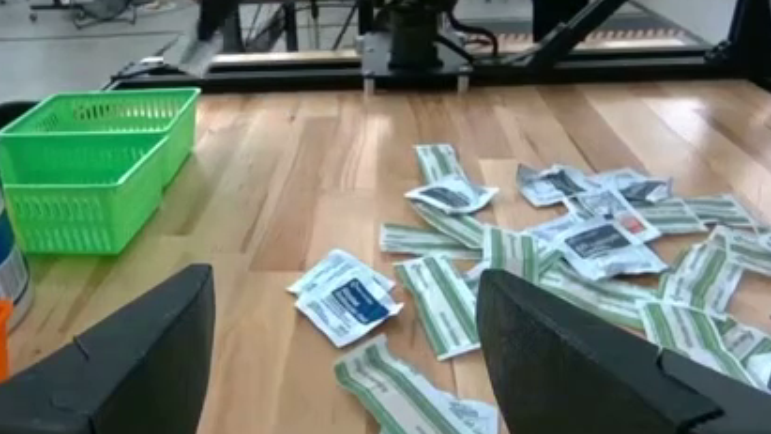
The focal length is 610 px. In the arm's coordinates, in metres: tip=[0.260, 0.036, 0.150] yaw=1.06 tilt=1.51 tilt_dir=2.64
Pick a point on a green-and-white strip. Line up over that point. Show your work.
Green-and-white strip: at (445, 303)
Going straight down, the gripper lands: below the image
Offset right in the image ~ 0.063 m
Offset up in the image ~ 0.217 m
Image right, in the arm's axes = (cos(yaw), sin(yaw)) = (cos(1.06), sin(1.06)) = (0.489, 0.872)
Image up, in the arm's axes = (-sin(yaw), cos(yaw)) = (-0.872, 0.489)
Move = offset right * image right + offset up * image up = 0.063 * (0.489, 0.872) + 0.217 * (-0.872, 0.489) = (-0.158, 0.161) m
Target = tip + move = (0.260, 0.036) + (-0.158, 0.161) = (0.102, 0.197) m
Distance to move = sqrt((-0.158)**2 + 0.161**2) = 0.226 m
Lined up before moving (within 0.02 m)? 0.226 >= 0.02, so no
